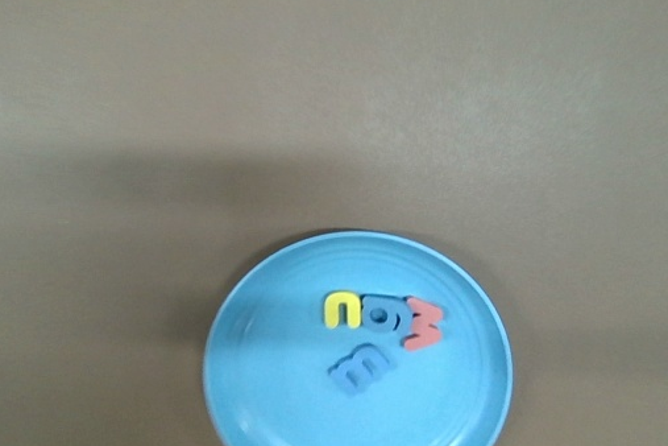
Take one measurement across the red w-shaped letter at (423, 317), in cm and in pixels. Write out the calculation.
True size: about 3.0 cm
Edges: (421, 347), (425, 302)
Size in the image = sqrt((425 - 421)^2 + (347 - 302)^2) = 45 px
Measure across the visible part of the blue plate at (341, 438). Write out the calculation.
True size: about 19.6 cm
Edges: (204, 373), (511, 373)
Size in the image = 511 - 204 = 307 px
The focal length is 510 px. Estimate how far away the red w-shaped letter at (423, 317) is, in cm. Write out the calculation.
Depth = focal length * true size / size in the image = 510 * 3.0 / 45 = 34.0 cm
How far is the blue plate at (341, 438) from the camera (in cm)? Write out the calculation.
Depth = focal length * true size / size in the image = 510 * 19.6 / 307 = 32.6 cm
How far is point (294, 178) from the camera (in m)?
0.322
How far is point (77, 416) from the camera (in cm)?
37.5
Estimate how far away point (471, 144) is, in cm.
31.0
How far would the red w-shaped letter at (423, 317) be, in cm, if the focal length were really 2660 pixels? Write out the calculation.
Depth = focal length * true size / size in the image = 2660 * 3.0 / 45 = 177.3 cm
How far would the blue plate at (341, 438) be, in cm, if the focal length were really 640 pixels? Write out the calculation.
Depth = focal length * true size / size in the image = 640 * 19.6 / 307 = 40.9 cm
